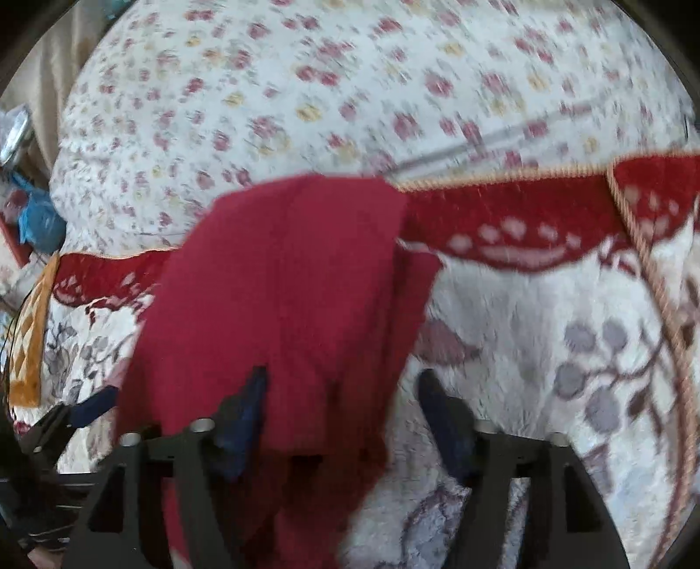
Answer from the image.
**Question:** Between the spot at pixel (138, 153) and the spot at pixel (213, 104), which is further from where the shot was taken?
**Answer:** the spot at pixel (138, 153)

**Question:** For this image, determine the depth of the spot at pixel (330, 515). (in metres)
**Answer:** around 0.097 m

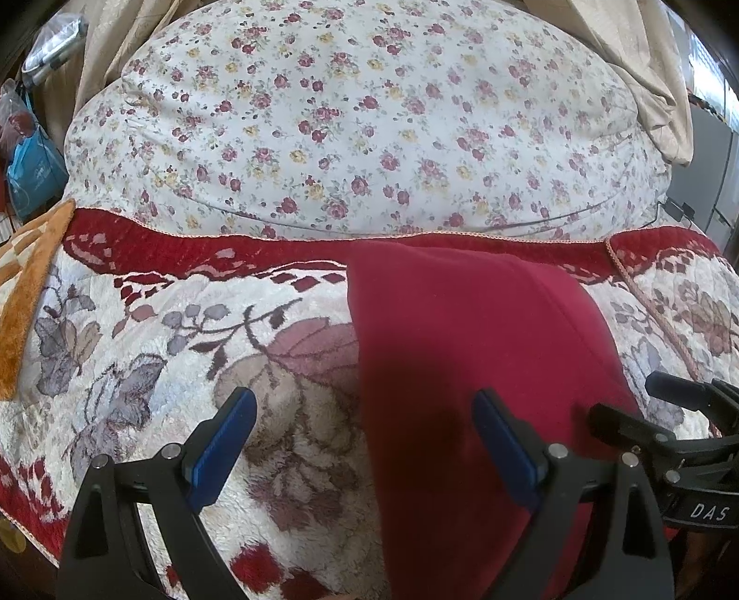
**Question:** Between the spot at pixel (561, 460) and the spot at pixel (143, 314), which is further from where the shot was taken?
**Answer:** the spot at pixel (143, 314)

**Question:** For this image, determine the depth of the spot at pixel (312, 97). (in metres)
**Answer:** around 0.376 m

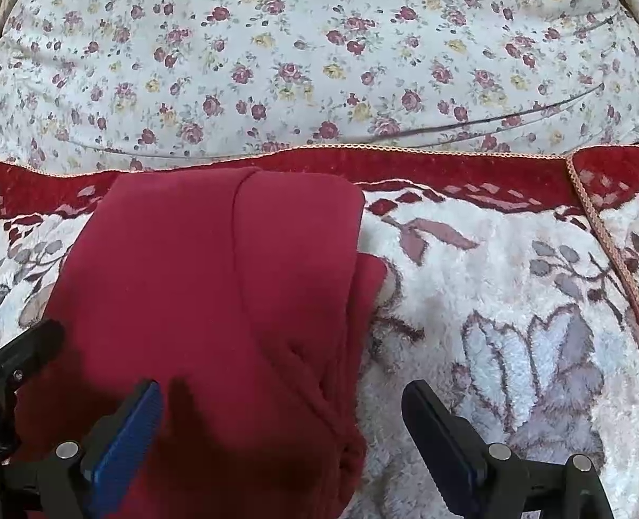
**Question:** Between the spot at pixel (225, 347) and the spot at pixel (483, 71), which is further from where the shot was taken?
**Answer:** the spot at pixel (483, 71)

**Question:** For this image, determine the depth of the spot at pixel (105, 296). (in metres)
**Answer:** around 0.144 m

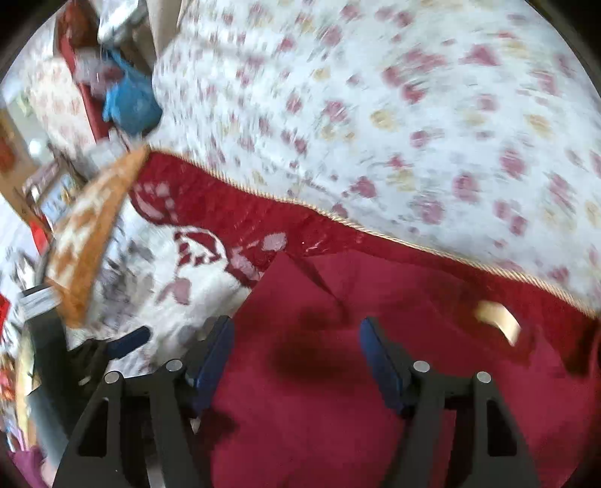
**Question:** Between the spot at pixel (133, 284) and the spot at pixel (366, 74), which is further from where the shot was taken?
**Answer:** the spot at pixel (133, 284)

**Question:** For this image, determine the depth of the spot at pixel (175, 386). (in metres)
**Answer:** around 0.065 m

